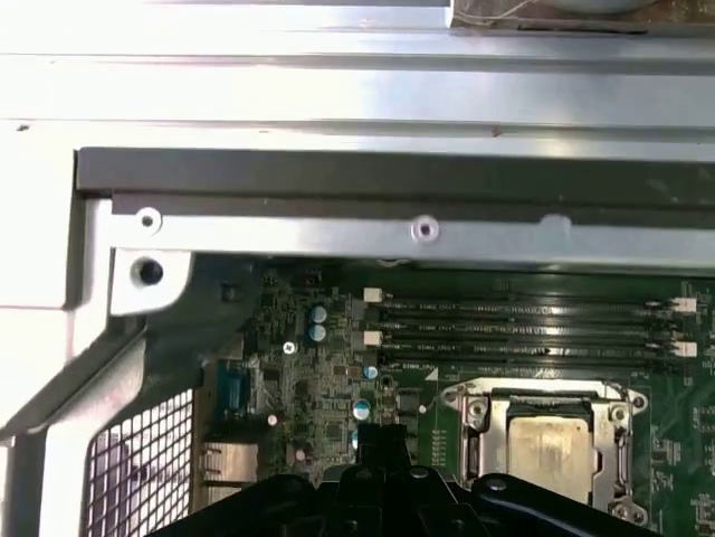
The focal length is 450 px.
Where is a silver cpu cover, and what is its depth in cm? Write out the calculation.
Pixel: (560, 435)
Opposite edges: (461, 446), (630, 453)
Size in the image = sqrt((630 - 461)^2 + (453 - 446)^2) = 169 px
Actual size: about 8.2 cm
Depth = focal length * actual size / size in the image = 450 * 8.2 / 169 = 21.8 cm
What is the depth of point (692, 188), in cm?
7.6
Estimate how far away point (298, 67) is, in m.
0.258
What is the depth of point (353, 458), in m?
0.221
